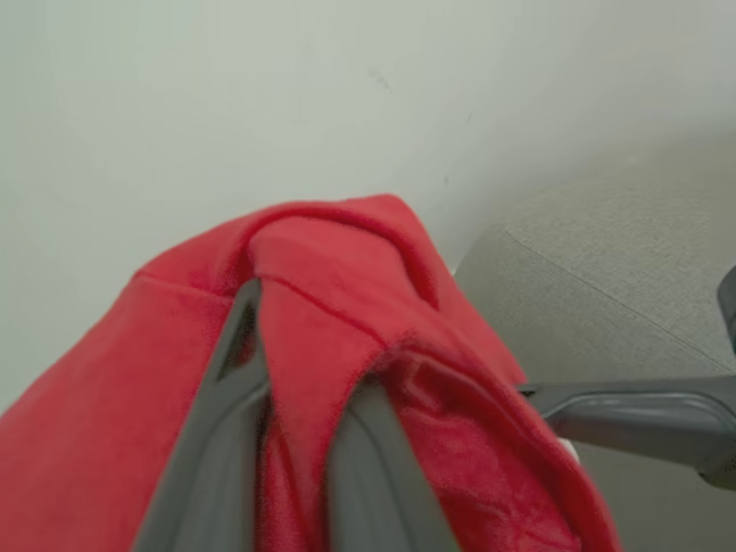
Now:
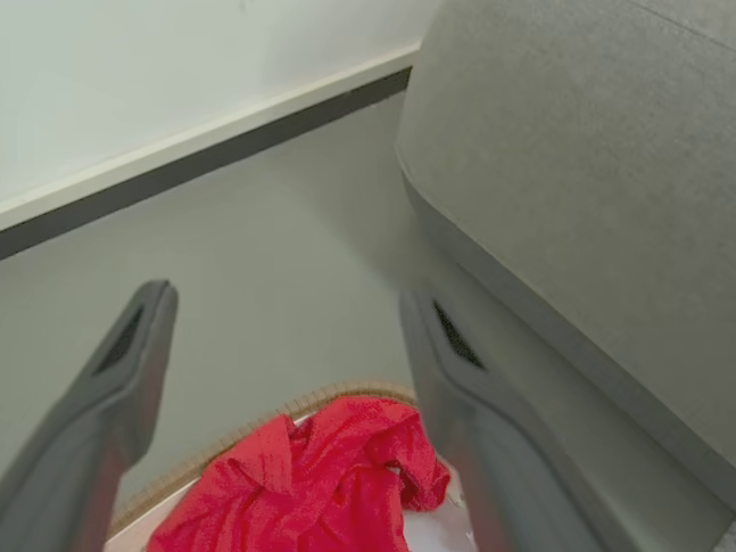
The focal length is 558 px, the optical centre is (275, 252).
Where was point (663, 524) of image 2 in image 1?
out of view
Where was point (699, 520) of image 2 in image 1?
out of view
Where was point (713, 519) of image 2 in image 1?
out of view
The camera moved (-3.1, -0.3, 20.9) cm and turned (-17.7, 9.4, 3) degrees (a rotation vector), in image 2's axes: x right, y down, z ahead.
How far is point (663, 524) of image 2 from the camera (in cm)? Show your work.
In image 1: out of view, so can't triangulate
Depth by eye ≈ 43.8 cm
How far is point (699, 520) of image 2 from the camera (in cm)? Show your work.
In image 1: out of view, so can't triangulate
Depth by eye ≈ 43.9 cm
